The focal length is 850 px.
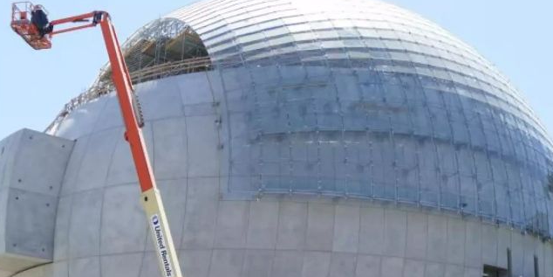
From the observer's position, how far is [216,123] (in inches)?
1274

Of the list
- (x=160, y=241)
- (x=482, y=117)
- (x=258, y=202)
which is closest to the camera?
(x=160, y=241)

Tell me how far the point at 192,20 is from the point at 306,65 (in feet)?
19.4

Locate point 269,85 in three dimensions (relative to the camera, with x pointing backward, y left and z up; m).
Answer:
(-33.32, 0.25, 2.07)

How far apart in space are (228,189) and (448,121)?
10190 millimetres

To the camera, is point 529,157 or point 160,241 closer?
point 160,241

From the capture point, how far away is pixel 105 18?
89.7 ft

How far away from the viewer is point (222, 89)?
33174 mm

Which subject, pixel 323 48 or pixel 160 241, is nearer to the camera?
pixel 160 241

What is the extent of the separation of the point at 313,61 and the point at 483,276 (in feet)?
37.7

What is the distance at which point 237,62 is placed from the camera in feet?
112

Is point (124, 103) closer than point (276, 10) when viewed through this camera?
Yes

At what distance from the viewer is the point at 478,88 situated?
38.2 m

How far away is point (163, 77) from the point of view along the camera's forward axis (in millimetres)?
35299

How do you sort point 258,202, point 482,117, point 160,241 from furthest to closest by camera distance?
point 482,117 > point 258,202 > point 160,241

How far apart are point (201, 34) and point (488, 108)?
13.1m

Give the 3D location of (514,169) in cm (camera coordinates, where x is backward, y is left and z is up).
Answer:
(-3695, -1041, -137)

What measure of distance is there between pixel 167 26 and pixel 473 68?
14.1 meters

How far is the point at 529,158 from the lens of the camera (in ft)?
126

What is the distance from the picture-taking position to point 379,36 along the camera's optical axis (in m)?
36.9

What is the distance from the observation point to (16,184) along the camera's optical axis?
33038 mm

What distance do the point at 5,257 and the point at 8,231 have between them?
99 centimetres

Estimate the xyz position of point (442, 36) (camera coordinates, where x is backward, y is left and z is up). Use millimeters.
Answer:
(-40370, -7897, 4853)
